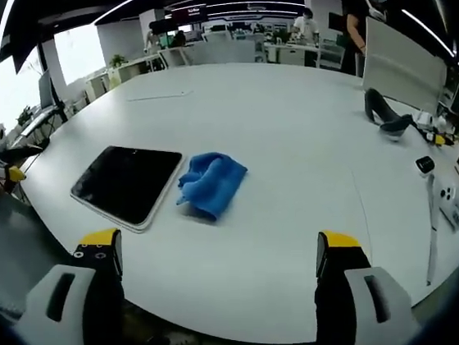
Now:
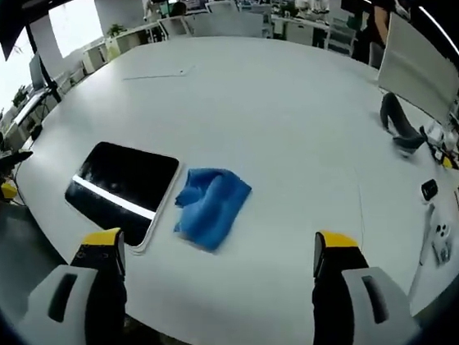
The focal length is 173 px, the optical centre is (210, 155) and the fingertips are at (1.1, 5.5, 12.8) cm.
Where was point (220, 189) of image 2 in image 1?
[219, 167]
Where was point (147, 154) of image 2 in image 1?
[152, 151]
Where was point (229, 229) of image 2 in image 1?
[228, 202]
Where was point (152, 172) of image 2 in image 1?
[156, 165]
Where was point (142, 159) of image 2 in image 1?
[147, 157]
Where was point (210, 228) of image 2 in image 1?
[210, 198]
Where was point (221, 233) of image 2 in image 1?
[221, 205]
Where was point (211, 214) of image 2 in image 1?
[211, 187]
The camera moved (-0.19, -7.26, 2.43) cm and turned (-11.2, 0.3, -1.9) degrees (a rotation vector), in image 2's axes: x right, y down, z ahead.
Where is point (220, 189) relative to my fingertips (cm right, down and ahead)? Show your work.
Same point in image 1: (219, 167)
Lens distortion: small
With the camera's turn undone = (219, 167) rotated by (11.2, -0.3, 1.9) degrees = (218, 133)
Shift in y = 133 − 189 = -56 px
Pixels from centre = 133 − 155 = -22 px
Depth = (focal length × move down − pixels from centre × move ahead) / shift = (173 × (-7.26) − (-22) × 2.43) / (-56) = (-1255.98 − (-53.46)) / (-56) = -1202.52 / (-56) = 21.5 cm
Right of the camera = (x − centre x) × depth / focal length = (220 − 210) × 21.5 / 173 = 1.2 cm
Down from the camera = (y − centre y) × depth / focal length = (189 − 155) × 21.5 / 173 = 4.2 cm
Offset = (right, down, depth) − fingertips = (1.2, 4.2, 21.5) − (1.1, 5.5, 12.8) = (0.1, -1.3, 8.7) cm
Would the fingertips close on that exact spot? no
